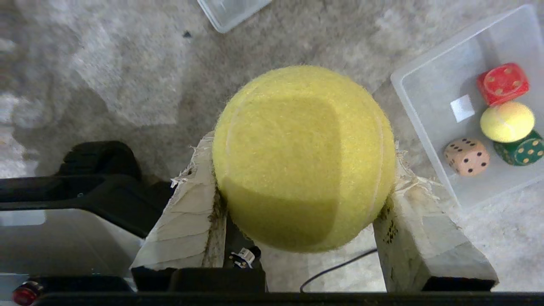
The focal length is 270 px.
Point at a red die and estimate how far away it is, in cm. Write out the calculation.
Position in the image: (503, 83)
Edges: (496, 67), (510, 100)
Size in pixels = √((510 - 496)² + (100 - 67)²) = 36 px
Real size ≈ 5.4 cm
Distance from the camera = focal length · real size / size in pixels = 270 · 5.4 / 36 = 40.5 cm
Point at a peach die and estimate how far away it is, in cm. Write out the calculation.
Position in the image: (466, 156)
Edges: (456, 139), (477, 174)
Size in pixels = √((477 - 456)² + (174 - 139)²) = 41 px
Real size ≈ 6.7 cm
Distance from the camera = focal length · real size / size in pixels = 270 · 6.7 / 41 = 44.1 cm
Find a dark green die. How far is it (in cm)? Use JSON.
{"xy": [520, 149], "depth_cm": 43.5}
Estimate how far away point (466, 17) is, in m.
0.413
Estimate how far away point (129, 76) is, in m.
0.473
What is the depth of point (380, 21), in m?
0.421
